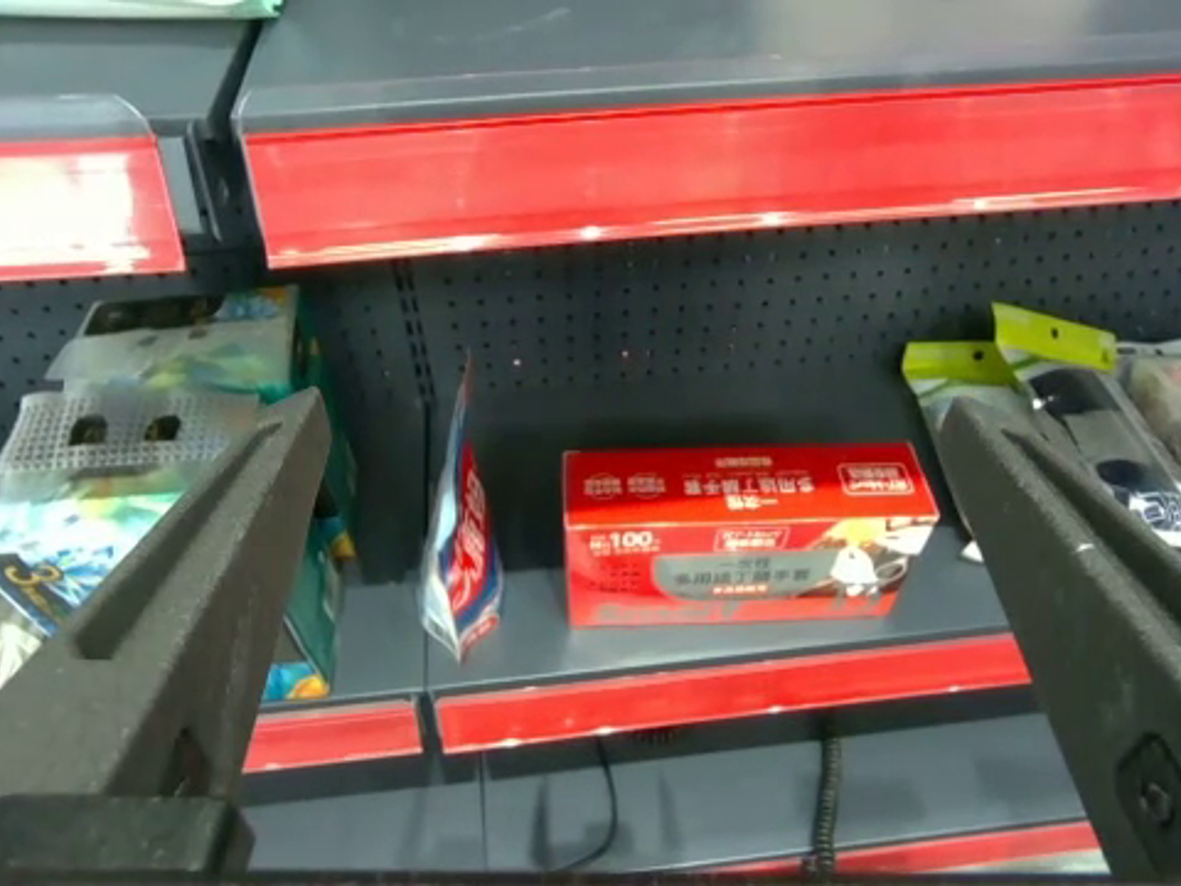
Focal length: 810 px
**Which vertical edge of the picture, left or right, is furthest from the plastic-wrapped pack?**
Left

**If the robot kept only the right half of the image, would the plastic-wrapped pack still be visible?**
Yes

